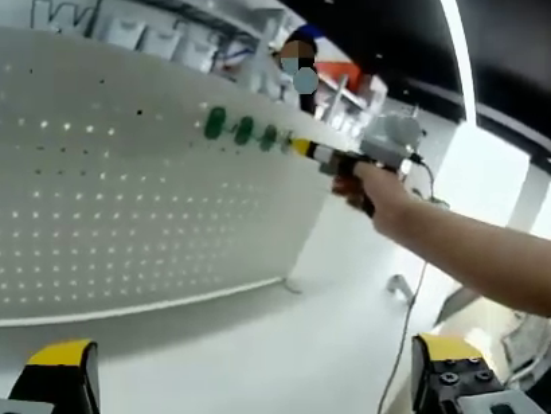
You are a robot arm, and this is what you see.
How much farther point (405,79) is than point (331,360) from the camera: 402.8 cm.
Between point (331,360) and point (323,389), the distance is 7.8 cm.
The camera is separated from point (301,39) by 161.4 cm.
Looking at point (323,389) and point (339,117), the camera sits closer to point (323,389).
Point (347,194) appears at a camera distance of 42.1 cm.
From point (339,117) to point (46,157) it is 434.4 cm.
A straight line from point (347,194) to point (405,79) would be 522.0 cm long.
Judging by eye, point (46,157) is 21.9 cm from the camera.
